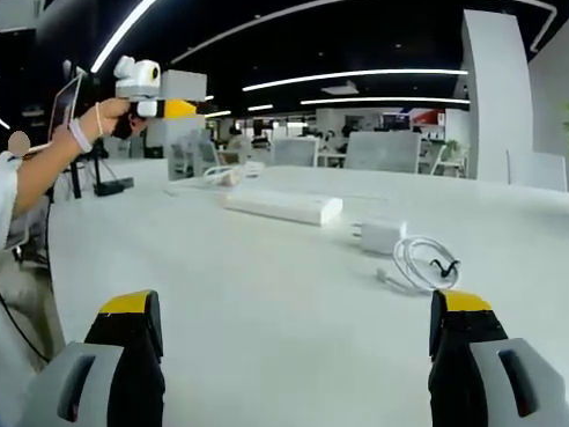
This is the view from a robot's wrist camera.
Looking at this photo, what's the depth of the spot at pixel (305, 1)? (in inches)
~84.1 inches
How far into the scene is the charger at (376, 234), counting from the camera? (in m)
~0.266 meters
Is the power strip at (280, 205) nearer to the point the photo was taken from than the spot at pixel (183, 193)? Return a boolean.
true
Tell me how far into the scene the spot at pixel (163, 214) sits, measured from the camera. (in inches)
~16.8 inches
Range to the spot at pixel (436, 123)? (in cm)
~382.1 centimeters
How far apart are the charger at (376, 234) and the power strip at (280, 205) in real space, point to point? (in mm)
~181 millimeters
